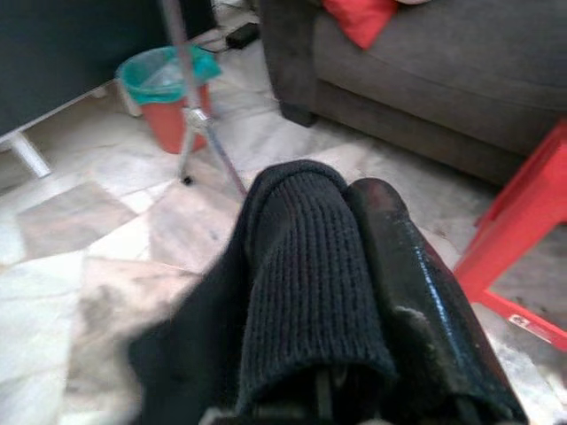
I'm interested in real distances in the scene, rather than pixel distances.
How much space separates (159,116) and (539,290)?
1.107 m

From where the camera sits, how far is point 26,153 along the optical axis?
3.554 feet

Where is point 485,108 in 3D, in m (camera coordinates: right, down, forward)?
(0.459, -0.232, 0.819)

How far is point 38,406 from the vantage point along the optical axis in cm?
73.4

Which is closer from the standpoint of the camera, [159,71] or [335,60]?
[335,60]

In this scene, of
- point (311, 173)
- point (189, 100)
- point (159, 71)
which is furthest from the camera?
point (159, 71)

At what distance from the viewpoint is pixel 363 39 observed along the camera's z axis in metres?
0.871

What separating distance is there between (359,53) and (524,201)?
547 millimetres

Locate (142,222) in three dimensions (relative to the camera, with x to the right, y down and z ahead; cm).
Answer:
(-40.7, 3.7, 102.8)

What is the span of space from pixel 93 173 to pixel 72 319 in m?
0.514

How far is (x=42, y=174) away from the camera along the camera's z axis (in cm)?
115.8

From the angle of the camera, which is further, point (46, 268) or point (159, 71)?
point (159, 71)

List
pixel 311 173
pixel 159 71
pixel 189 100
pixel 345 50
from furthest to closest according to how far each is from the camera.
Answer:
pixel 159 71 → pixel 345 50 → pixel 189 100 → pixel 311 173

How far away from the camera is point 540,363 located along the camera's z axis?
75.0 cm

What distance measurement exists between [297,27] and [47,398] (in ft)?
3.542

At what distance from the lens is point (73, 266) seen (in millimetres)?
940

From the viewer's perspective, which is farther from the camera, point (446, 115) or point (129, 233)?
point (129, 233)

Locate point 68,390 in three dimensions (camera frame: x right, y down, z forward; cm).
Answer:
(-45.3, 37.8, 75.2)

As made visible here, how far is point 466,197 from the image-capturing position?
1040 mm

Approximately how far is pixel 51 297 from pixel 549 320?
3.850 feet

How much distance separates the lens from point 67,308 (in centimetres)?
86.7

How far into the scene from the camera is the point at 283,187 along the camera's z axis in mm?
78

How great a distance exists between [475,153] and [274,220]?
984 millimetres
